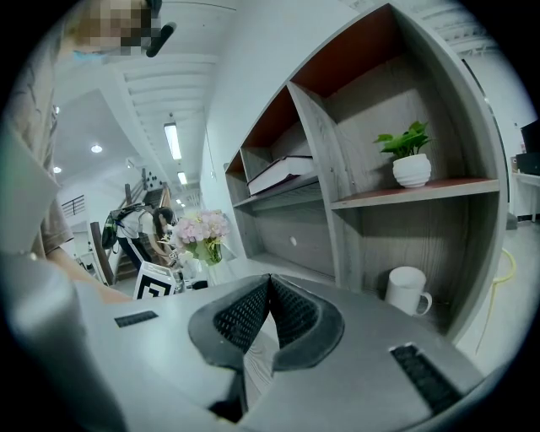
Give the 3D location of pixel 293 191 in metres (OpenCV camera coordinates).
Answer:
(0.083, -0.075, 0.443)

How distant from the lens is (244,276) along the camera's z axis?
55.9cm

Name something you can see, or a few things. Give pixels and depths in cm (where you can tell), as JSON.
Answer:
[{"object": "book", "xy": [283, 173], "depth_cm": 26.1}, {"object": "small potted plant", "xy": [409, 156]}, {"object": "white mug", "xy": [407, 291]}]

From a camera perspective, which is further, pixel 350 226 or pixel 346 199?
pixel 350 226

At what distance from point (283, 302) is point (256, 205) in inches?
25.52

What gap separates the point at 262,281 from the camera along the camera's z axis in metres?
0.094

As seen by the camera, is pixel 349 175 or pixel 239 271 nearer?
pixel 349 175

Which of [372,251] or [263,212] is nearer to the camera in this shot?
[372,251]

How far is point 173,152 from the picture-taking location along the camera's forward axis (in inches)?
78.99

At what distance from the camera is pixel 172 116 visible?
1505mm

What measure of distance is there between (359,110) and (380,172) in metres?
0.155

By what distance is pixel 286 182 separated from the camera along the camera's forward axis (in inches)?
11.45

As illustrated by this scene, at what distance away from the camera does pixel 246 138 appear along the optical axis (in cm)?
41.6

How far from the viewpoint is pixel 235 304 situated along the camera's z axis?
0.066 m

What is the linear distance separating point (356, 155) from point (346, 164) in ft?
0.118

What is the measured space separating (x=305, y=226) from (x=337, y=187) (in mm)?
255

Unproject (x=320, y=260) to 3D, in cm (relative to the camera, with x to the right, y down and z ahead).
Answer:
(18.7, 17.5, 43.9)

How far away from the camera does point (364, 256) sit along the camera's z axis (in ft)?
0.951
